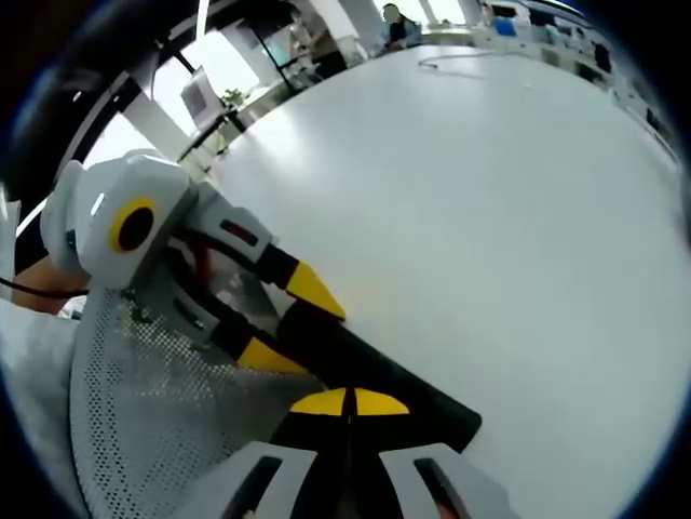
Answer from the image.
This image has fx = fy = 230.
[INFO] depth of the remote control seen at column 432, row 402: 110mm
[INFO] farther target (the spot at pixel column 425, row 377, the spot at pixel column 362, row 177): the spot at pixel column 362, row 177
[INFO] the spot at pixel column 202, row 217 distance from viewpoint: 117mm
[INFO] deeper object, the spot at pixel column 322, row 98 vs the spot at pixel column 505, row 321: the spot at pixel column 322, row 98
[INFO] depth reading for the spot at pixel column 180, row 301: 111mm
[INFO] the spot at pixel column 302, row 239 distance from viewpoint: 224mm
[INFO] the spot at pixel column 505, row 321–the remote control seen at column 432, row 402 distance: 69mm
